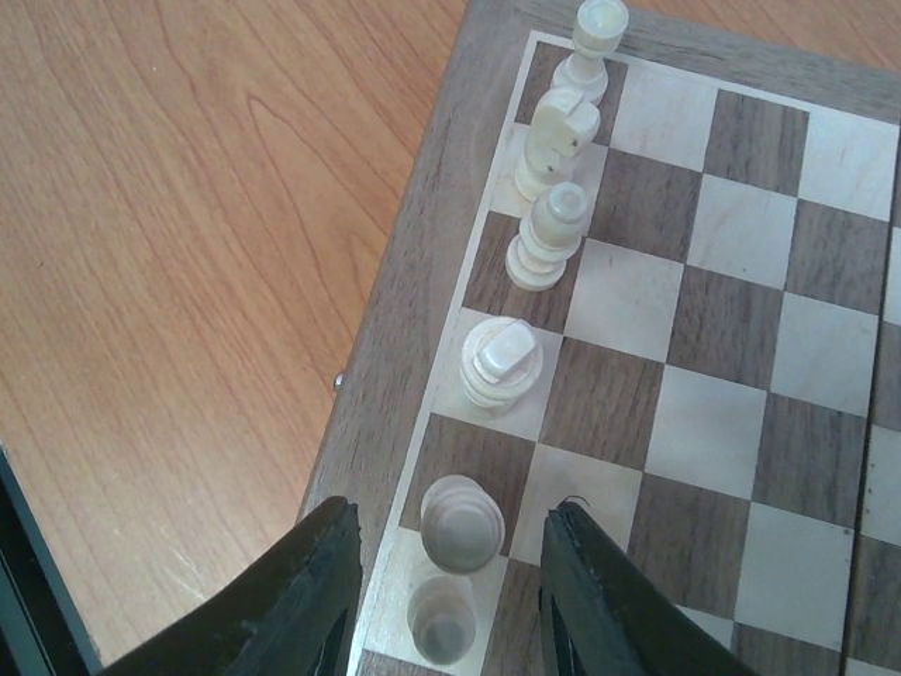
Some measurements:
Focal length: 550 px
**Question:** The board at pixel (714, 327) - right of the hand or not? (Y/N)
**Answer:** Y.

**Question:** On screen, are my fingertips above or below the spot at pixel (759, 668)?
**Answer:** Above.

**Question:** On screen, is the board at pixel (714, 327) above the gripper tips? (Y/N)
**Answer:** Y.

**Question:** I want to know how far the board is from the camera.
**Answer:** 0.156 m.

